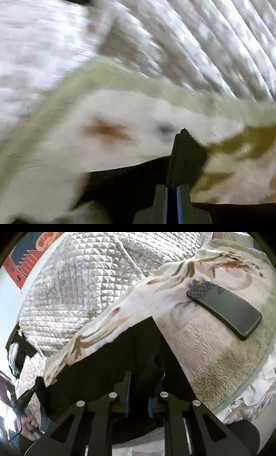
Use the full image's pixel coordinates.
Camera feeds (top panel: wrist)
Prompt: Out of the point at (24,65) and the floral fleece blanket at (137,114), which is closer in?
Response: the point at (24,65)

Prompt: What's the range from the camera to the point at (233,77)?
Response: 39.9cm

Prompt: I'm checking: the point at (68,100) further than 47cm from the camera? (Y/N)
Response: N

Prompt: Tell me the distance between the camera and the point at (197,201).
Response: 21.5cm

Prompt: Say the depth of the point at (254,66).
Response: 37.7cm

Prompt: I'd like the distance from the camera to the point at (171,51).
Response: 41.1cm

